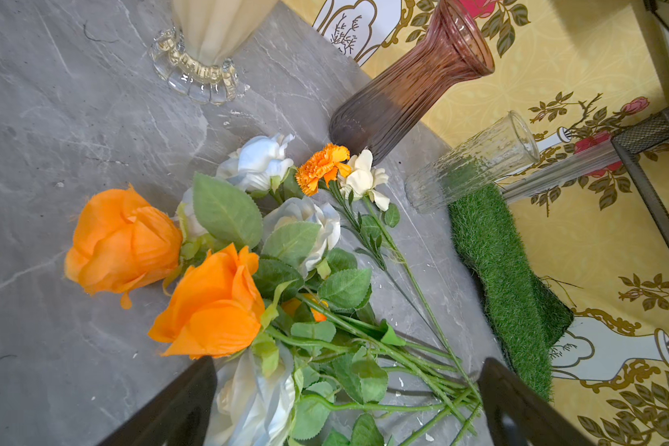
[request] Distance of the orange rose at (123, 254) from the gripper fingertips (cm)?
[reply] 15.6
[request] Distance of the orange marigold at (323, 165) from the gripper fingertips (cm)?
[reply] 25.7
